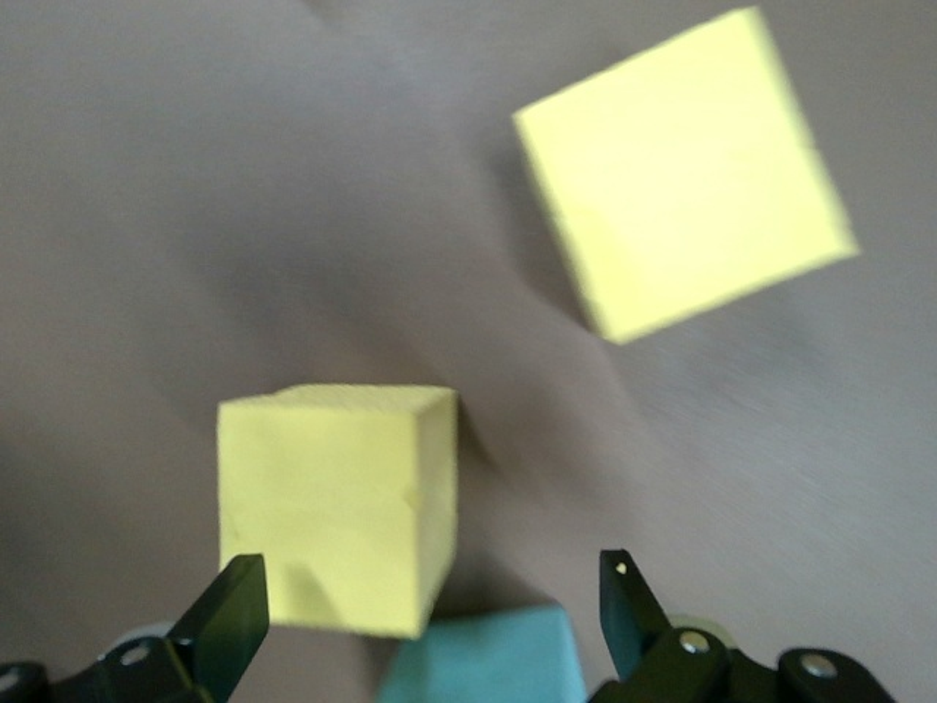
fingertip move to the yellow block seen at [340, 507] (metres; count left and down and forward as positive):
(+0.024, -0.021, -0.013)
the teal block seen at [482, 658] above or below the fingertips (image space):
below
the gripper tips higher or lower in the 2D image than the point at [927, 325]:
lower
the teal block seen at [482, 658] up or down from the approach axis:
down
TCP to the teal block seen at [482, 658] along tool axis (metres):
0.016
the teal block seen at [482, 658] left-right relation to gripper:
right
